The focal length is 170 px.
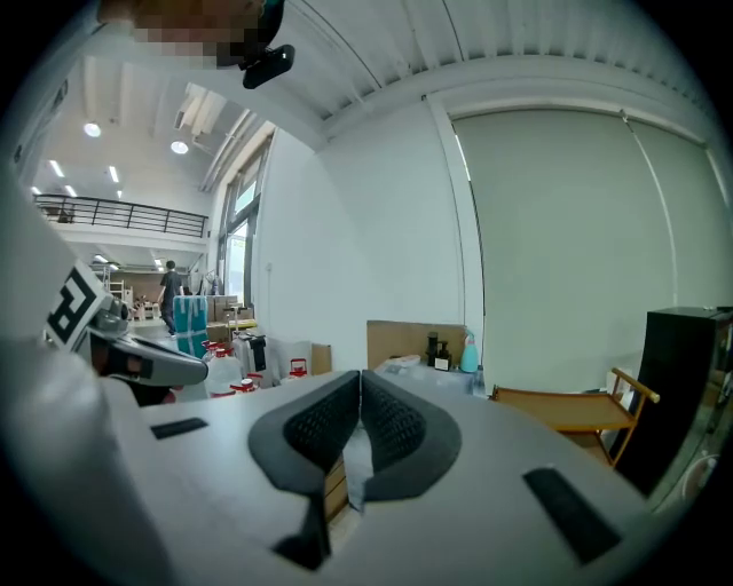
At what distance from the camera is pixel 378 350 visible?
1.078m

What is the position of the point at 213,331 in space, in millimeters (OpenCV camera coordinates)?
(-1960, 526, 1758)

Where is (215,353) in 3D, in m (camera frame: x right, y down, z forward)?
(-1.022, 0.426, 0.914)

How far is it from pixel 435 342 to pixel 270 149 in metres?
3.293

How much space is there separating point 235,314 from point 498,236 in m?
2.154

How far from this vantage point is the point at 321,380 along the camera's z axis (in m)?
0.095

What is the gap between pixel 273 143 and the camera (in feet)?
6.604

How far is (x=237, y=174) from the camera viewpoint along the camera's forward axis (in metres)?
3.518

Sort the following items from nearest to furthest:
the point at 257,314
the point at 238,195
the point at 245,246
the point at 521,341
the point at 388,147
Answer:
1. the point at 521,341
2. the point at 388,147
3. the point at 257,314
4. the point at 245,246
5. the point at 238,195

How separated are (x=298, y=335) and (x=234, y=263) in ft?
9.584

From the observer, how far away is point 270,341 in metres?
1.405

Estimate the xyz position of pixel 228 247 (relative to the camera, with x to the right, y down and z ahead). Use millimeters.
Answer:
(-3170, -982, 3293)

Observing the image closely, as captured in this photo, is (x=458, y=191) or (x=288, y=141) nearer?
(x=458, y=191)

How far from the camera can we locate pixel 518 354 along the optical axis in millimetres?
814

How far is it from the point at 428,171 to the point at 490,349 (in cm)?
117.7

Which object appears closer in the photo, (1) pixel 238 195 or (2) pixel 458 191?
(2) pixel 458 191

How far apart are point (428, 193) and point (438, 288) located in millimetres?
575

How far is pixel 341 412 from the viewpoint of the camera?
87 millimetres

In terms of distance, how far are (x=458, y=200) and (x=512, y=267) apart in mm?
505

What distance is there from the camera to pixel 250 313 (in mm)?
2102

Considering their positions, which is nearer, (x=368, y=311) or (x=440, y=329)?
(x=440, y=329)

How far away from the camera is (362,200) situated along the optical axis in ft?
3.814

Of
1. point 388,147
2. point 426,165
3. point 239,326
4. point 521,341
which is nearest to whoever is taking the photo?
point 521,341
